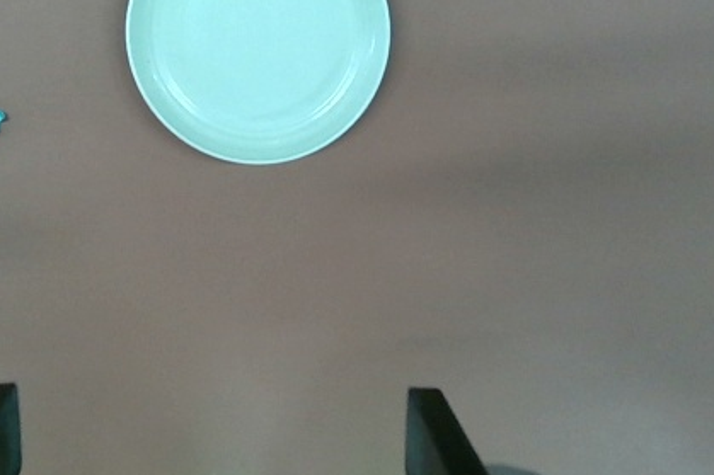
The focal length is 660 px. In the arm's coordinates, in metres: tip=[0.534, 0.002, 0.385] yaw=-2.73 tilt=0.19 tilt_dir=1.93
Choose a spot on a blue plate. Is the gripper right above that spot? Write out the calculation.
Blue plate: at (256, 14)
Spot straight below the gripper: (249, 94)
Gap right in the picture: about 0.006 m
Gap up in the picture: about 0.064 m
Picture right, in the arm's axes = (cos(yaw), sin(yaw)) = (cos(-2.73), sin(-2.73)) = (-0.916, -0.400)
Picture up, in the arm's axes = (-sin(yaw), cos(yaw)) = (0.400, -0.916)
Move = gap right * picture right + gap up * picture up = 0.006 * (-0.916, -0.400) + 0.064 * (0.400, -0.916) = (0.020, -0.061) m
Goal = tip + move = (0.534, 0.002) + (0.020, -0.061) = (0.554, -0.059) m
Length of the move = sqrt(0.020^2 + (-0.061)^2) = 0.064 m
Lined up (within 0.02 m)? 0.064 >= 0.02, so no
